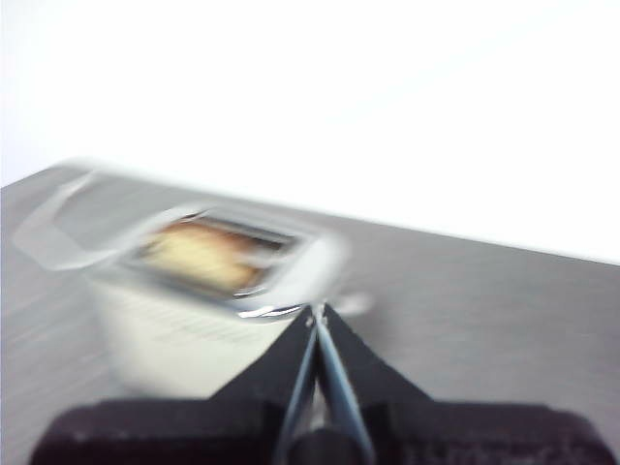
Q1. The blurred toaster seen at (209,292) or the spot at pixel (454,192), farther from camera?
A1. The spot at pixel (454,192)

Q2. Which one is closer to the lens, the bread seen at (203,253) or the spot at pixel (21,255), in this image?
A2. The bread seen at (203,253)

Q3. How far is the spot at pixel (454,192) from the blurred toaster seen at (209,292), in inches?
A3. 20 in

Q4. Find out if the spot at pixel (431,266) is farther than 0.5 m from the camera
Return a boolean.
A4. True

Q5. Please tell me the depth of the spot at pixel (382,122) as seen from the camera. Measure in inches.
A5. 30 in

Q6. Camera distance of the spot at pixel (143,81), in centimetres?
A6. 92 cm

